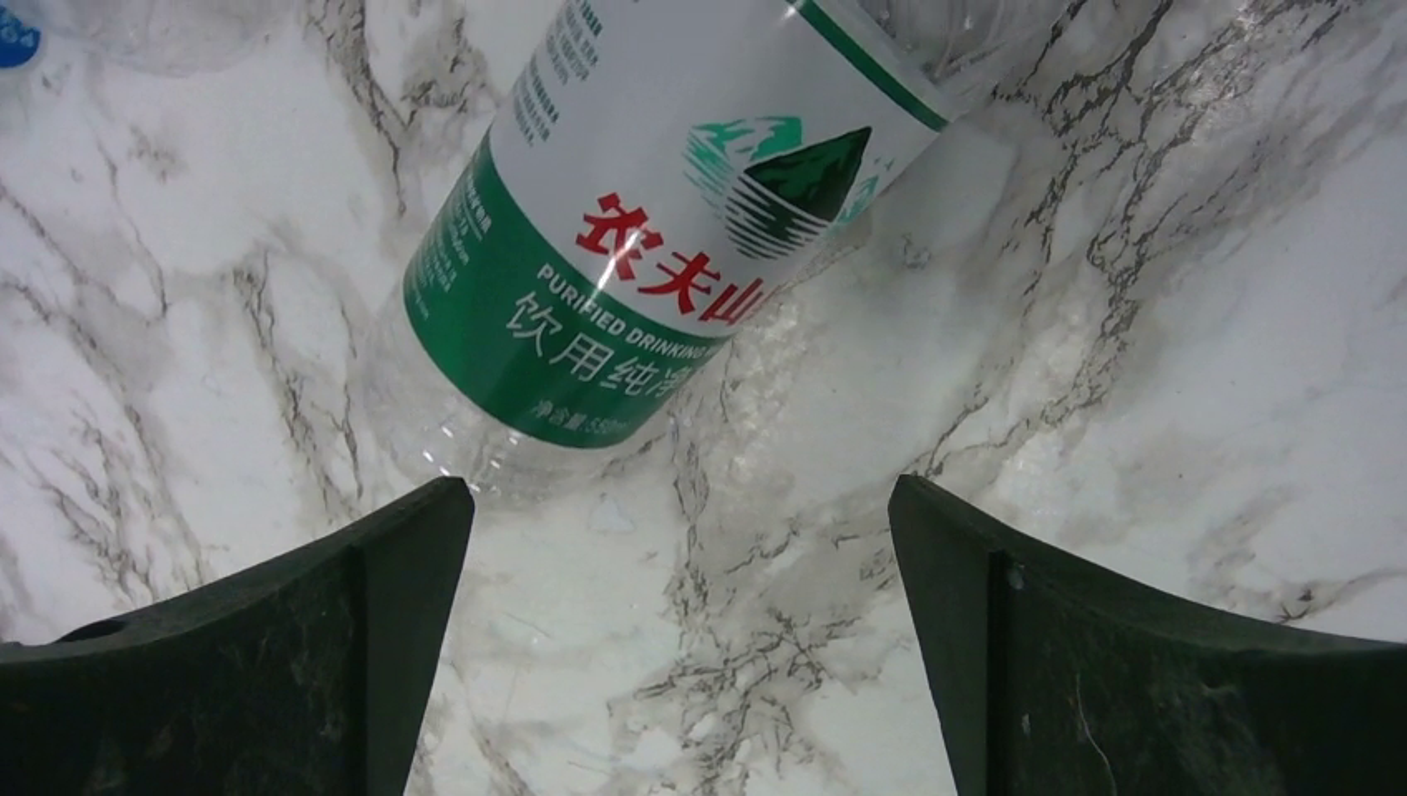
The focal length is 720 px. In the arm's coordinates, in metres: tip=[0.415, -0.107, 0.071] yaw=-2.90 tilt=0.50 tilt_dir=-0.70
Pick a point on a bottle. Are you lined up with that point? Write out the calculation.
Bottle: at (710, 125)
Going straight down, the gripper lands at: (741, 382)
Offset right in the picture ≈ 0.011 m (as if seen from straight overhead; perspective puts the point's pixel left of the landing spot)
Offset up in the picture ≈ 0.073 m
Picture right, in the arm's axes = (cos(yaw), sin(yaw)) = (cos(-2.90), sin(-2.90)) = (-0.971, -0.239)
Picture up, in the arm's axes = (-sin(yaw), cos(yaw)) = (0.239, -0.971)
Move = offset right × picture right + offset up × picture up = 0.011 × (-0.971, -0.239) + 0.073 × (0.239, -0.971) = (0.007, -0.074) m
Goal = tip + move = (0.415, -0.107) + (0.007, -0.074) = (0.422, -0.181) m
Length of the move = √(0.007² + (-0.074)²) = 0.074 m
Lined up (within 0.02 m)? 0.074 ≥ 0.02, so no
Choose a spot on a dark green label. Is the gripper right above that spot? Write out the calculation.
Dark green label: at (564, 364)
Going straight down, the gripper lands at: (741, 382)
Offset right in the picture ≈ -0.017 m
Offset up in the picture ≈ 0.031 m
Picture right, in the arm's axes = (cos(yaw), sin(yaw)) = (cos(-2.90), sin(-2.90)) = (-0.971, -0.239)
Picture up, in the arm's axes = (-sin(yaw), cos(yaw)) = (0.239, -0.971)
Move = offset right × picture right + offset up × picture up = -0.017 × (-0.971, -0.239) + 0.031 × (0.239, -0.971) = (0.024, -0.026) m
Goal = tip + move = (0.415, -0.107) + (0.024, -0.026) = (0.439, -0.133) m
Length of the move = √(0.024² + (-0.026)²) = 0.035 m
Lined up (within 0.02 m)? 0.035 ≥ 0.02, so no
